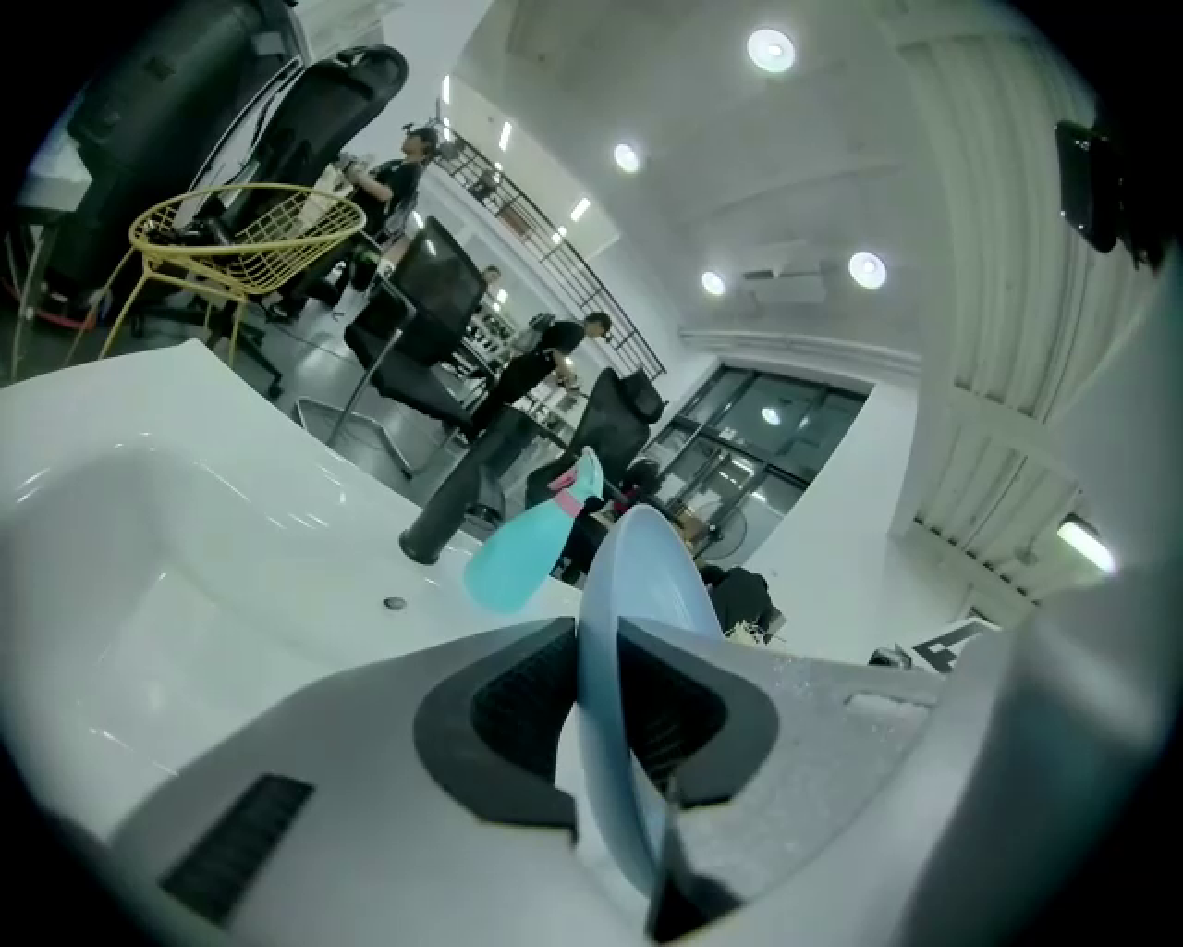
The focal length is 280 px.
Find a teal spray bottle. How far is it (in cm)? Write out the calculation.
Position in the image: (514, 561)
Endpoints: (479, 603), (599, 463)
Size in the image = √((599 − 479)² + (603 − 463)²) = 184 px
Real size ≈ 19.9 cm
Distance = focal length × real size / size in the image = 280 × 19.9 / 184 = 30.3 cm
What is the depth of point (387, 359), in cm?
81.8
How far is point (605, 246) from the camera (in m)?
4.600
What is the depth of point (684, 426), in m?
5.233
